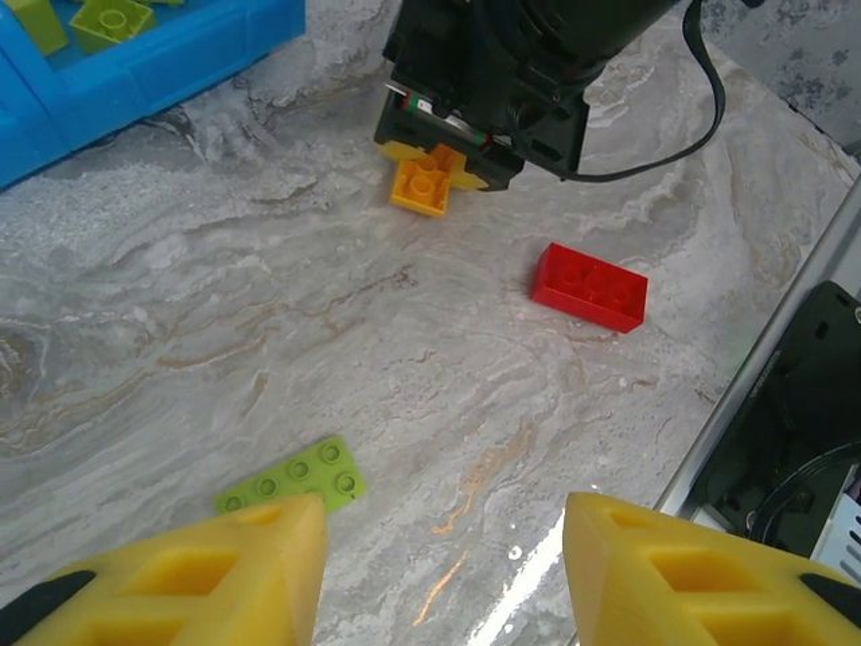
To grasp the blue tray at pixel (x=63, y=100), the jaws have to slide left.
The Euclidean distance from the gripper fingertips to the small red plastic brick at pixel (x=575, y=283) is 9.2 inches.
The green brick at pixel (x=324, y=470) lies ahead of the gripper tips, along the gripper axis, by 4.9 inches.
